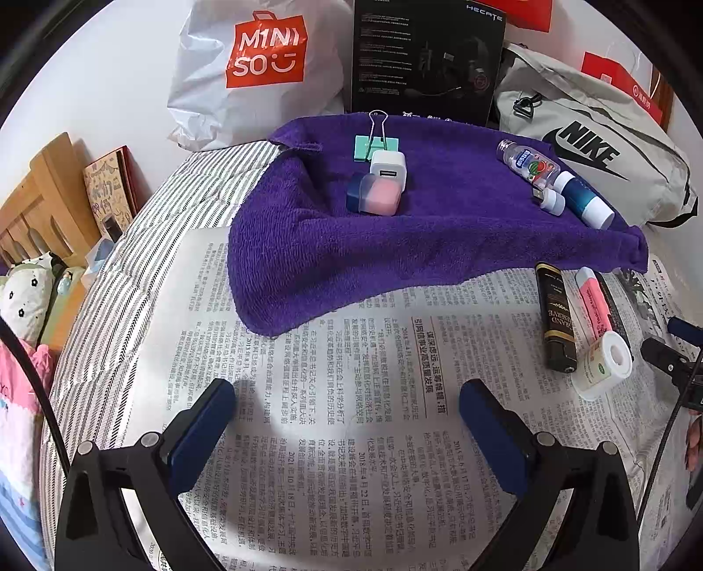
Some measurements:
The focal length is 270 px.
Let me check the distance from the newspaper at [333, 395] to the point at [485, 493]. Report lengths in millimetres. Return JSON.
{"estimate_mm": 79}
Depth reading at the point at [323, 450] in millimetres? Return JSON.
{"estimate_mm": 95}
I'm trying to tell which is farther from the camera, the point at [364, 99] or the newspaper at [333, 395]. Return JSON.
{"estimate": "point at [364, 99]"}
The point at [420, 131] further away than the point at [485, 493]? Return JSON.
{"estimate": true}
Quick check: how far is the point at [364, 99] from the point at [420, 131] in millimetres? Return JSON.
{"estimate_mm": 113}
Note to self: check how much farther the point at [172, 216] is from the camera than the point at [551, 341]. Report lengths in millimetres. Return JSON.
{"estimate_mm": 82}
Need depth of the point at [414, 385] from the camera. Report lengths in millimetres. Return JSON.
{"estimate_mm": 113}
